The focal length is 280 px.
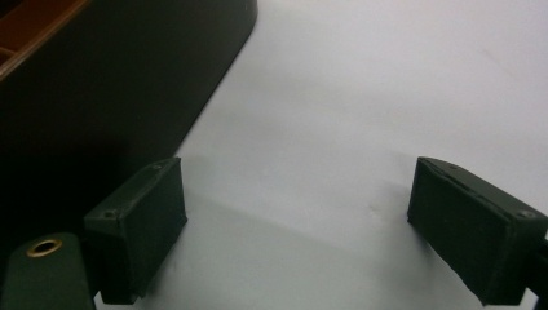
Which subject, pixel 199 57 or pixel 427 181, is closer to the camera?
pixel 427 181

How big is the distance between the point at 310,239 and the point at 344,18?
15.7cm

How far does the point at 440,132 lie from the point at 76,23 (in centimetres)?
16.9

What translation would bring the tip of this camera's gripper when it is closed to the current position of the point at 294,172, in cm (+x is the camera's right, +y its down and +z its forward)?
(0.2, 0.0, 3.5)

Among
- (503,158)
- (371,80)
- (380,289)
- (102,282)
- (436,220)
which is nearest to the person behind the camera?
(102,282)

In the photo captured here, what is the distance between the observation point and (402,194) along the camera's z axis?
13.8 cm

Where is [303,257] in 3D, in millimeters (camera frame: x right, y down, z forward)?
(14, 46, 127)

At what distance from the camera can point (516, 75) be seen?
0.167 m

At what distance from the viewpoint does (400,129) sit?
0.508 ft

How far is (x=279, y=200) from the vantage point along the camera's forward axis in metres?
0.140

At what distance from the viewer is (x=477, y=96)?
6.36 inches

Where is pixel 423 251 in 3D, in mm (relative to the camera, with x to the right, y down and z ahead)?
(68, 43, 125)

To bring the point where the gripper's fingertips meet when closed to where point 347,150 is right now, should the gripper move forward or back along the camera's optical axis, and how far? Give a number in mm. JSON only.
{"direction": "forward", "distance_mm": 39}

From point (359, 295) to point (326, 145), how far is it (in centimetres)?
7.4

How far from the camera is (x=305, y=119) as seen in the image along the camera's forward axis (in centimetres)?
16.2

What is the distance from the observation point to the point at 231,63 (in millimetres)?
185

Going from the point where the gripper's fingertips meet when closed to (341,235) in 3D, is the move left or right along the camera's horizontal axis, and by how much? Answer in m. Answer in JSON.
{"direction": "right", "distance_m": 0.023}

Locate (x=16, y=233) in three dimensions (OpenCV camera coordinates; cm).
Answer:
(-8.1, 2.4, 8.8)

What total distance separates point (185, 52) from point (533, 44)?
0.698ft

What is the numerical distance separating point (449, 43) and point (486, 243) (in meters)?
0.161

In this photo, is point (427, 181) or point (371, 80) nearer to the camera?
point (427, 181)

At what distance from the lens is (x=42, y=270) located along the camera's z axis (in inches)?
2.15

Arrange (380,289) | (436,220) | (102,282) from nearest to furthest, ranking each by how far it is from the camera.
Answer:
1. (102,282)
2. (436,220)
3. (380,289)

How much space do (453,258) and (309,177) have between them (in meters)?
0.074

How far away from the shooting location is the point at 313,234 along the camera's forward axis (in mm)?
132

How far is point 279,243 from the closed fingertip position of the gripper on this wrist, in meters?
0.038

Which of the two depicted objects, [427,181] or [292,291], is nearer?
[427,181]
